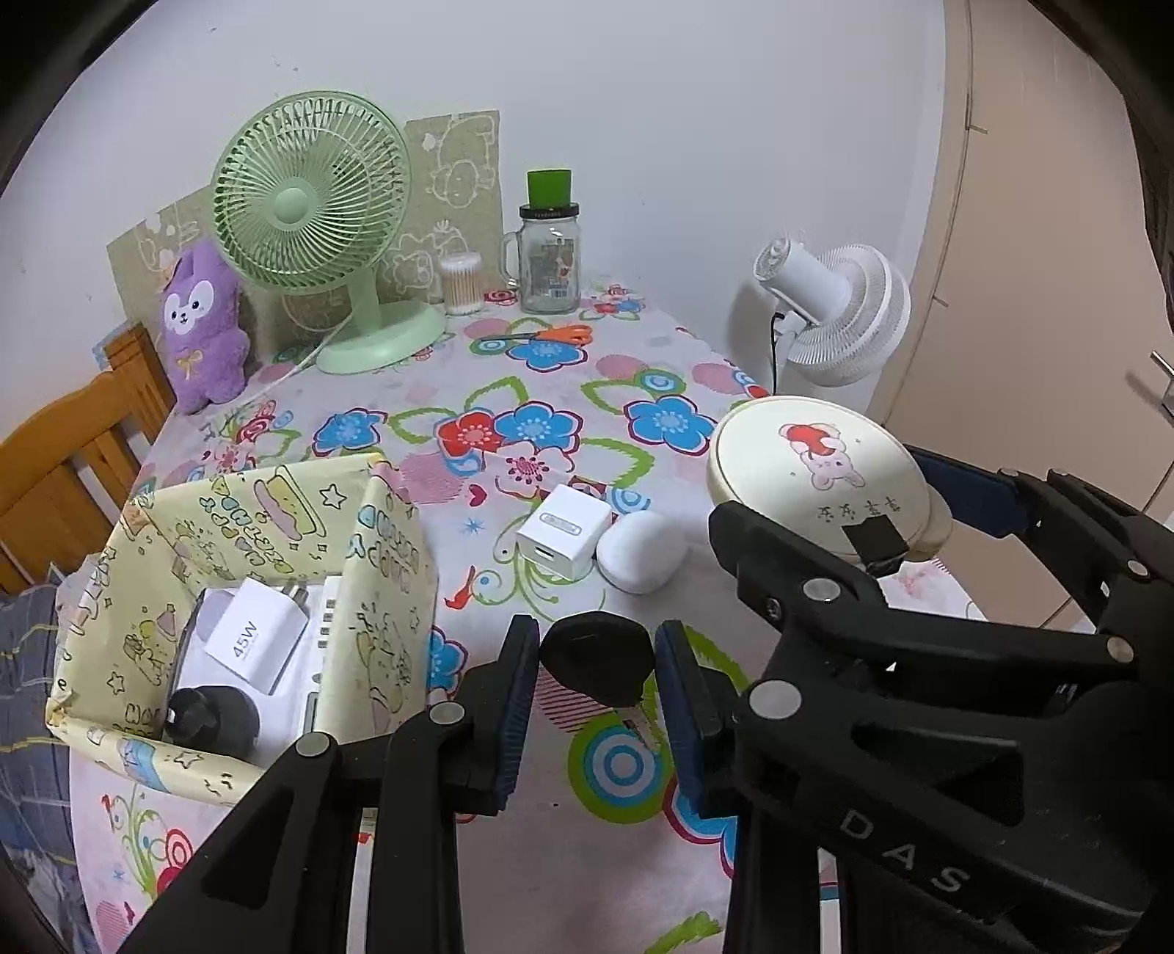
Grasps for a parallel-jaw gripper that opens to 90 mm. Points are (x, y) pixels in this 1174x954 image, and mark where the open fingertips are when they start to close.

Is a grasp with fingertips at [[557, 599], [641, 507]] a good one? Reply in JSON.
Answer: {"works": true}

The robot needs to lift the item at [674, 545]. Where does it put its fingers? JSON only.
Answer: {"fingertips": [[586, 597], [619, 514]]}

